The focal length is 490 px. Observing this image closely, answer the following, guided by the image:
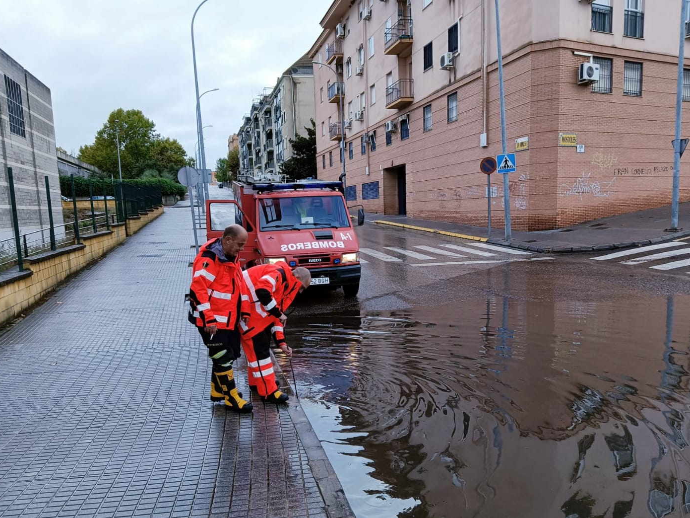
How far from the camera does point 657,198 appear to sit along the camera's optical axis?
1936 cm

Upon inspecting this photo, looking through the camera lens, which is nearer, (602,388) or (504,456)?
(504,456)

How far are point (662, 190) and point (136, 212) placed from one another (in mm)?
22381

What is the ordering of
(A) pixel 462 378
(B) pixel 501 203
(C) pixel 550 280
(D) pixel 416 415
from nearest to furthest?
(D) pixel 416 415
(A) pixel 462 378
(C) pixel 550 280
(B) pixel 501 203

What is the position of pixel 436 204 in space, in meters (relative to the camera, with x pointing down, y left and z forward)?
(-2.71, -4.55, 24.64)

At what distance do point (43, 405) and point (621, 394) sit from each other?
17.2 feet

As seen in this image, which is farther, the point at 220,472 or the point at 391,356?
the point at 391,356

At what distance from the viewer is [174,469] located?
3.37 m

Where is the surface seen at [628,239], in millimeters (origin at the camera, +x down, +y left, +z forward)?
(-554, -8095, 14264)

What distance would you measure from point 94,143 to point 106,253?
6999cm

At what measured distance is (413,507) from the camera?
3.02m

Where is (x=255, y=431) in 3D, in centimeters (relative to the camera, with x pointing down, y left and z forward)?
(137, 71, 390)

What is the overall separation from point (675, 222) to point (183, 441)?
15.7m

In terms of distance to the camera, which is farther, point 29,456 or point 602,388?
point 602,388

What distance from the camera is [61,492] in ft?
10.2

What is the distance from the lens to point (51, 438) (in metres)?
3.88

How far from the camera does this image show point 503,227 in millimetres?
19605

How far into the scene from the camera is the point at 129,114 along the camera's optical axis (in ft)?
242

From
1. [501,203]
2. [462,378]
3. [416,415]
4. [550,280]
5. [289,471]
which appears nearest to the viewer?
[289,471]

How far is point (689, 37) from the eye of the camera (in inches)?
772

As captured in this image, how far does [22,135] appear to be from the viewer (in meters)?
15.9

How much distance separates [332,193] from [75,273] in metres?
6.77

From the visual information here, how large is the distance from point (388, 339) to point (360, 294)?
3.07 metres
